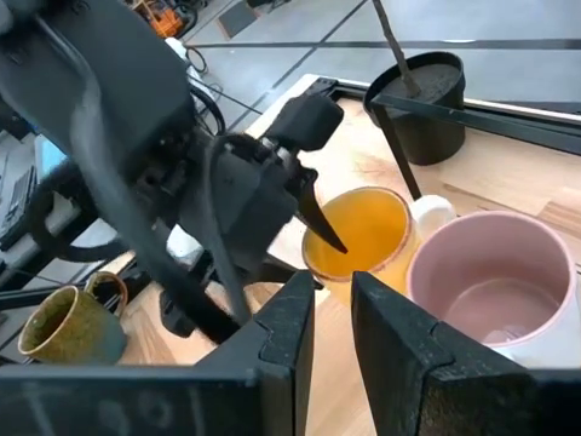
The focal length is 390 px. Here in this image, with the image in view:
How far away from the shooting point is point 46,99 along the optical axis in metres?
0.16

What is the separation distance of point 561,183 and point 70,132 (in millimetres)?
432

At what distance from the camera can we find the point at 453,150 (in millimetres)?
505

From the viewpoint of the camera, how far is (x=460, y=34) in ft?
8.80

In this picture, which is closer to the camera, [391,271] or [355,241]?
[391,271]

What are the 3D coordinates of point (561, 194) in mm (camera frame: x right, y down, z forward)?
(271, -24, 384)

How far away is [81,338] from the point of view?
57.3 centimetres

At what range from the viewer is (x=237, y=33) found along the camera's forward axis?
521.8 centimetres

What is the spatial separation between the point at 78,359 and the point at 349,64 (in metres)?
3.01

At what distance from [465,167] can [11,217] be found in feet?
4.21

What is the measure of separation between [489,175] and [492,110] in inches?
4.33

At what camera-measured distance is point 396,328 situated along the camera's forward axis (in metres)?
0.07

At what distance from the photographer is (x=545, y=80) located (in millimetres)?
1973

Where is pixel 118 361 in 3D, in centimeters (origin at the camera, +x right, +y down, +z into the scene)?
(-27.6, 23.0, 63.2)

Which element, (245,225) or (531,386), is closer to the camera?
(531,386)

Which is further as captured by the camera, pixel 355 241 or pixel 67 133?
pixel 355 241

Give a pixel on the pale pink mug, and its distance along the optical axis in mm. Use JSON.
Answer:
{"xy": [492, 291], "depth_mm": 312}

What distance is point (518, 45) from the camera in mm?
2266
